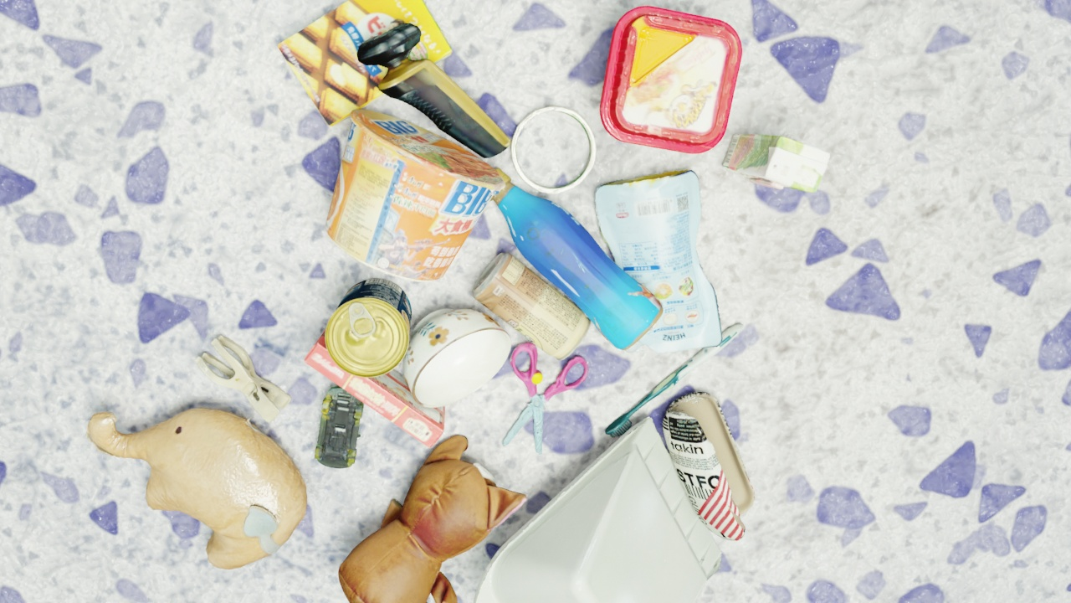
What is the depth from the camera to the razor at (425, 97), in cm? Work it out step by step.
Edge pixels: (385, 32), (489, 158)
True size across the view ≈ 15.3 cm
Apparent size = sqrt((489 - 385)^2 + (158 - 32)^2) = 163 px
Focal length ≈ 770 px
Depth = focal length * true size / apparent size = 770 * 15.3 / 163 = 72.3 cm
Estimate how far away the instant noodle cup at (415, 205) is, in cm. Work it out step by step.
Edge pixels: (350, 124), (503, 186)
True size across the view ≈ 15.3 cm
Apparent size = sqrt((503 - 350)^2 + (186 - 124)^2) = 165 px
Depth = focal length * true size / apparent size = 770 * 15.3 / 165 = 71.4 cm
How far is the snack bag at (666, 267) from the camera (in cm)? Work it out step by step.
Edge pixels: (644, 177), (671, 352)
True size across the view ≈ 18.4 cm
Apparent size = sqrt((671 - 644)^2 + (352 - 177)^2) = 177 px
Depth = focal length * true size / apparent size = 770 * 18.4 / 177 = 80.0 cm
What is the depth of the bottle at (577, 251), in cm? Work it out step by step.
Edge pixels: (500, 192), (646, 333)
True size across the view ≈ 20.2 cm
Apparent size = sqrt((646 - 500)^2 + (333 - 192)^2) = 203 px
Depth = focal length * true size / apparent size = 770 * 20.2 / 203 = 76.6 cm
